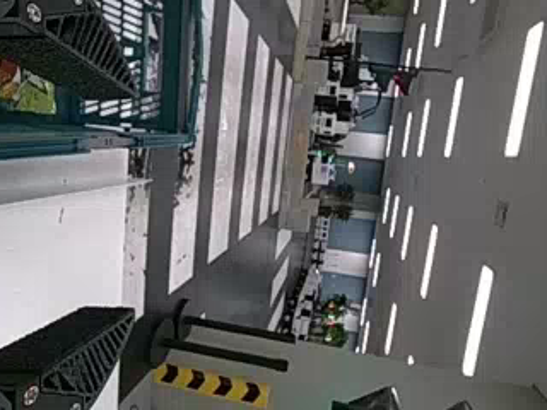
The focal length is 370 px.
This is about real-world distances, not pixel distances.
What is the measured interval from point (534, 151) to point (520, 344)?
65.83 inches

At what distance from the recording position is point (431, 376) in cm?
276.3

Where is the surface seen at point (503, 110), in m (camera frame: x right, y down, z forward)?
(2.549, -1.054, 4.071)

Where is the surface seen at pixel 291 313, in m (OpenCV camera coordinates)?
(0.457, 2.751, 9.399)

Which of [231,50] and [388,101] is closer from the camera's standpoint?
[231,50]

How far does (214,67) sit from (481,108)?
3.709 meters

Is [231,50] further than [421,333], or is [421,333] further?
[421,333]

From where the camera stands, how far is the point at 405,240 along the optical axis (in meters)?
8.464

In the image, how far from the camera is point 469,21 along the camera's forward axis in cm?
580.5

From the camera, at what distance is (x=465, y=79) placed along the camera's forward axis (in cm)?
560.9

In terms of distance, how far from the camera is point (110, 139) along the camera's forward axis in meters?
0.296

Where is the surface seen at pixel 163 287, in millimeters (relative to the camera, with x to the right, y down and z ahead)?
(-738, 556, 2485)

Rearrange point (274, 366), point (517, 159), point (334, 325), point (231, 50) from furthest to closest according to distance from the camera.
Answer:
point (334, 325)
point (517, 159)
point (231, 50)
point (274, 366)

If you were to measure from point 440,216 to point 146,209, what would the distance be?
16.960 feet

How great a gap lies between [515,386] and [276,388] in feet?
5.946

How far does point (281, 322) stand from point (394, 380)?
6634 millimetres

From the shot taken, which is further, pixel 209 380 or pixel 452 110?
pixel 452 110

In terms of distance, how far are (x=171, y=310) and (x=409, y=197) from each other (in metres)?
7.332

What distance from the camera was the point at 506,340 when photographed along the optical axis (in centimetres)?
327.4

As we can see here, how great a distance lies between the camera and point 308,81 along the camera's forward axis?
6504mm

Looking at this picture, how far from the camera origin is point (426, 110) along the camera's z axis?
8.174 metres

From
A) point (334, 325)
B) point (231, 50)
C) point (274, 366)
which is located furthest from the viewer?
point (334, 325)

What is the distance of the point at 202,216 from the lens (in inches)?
117.92
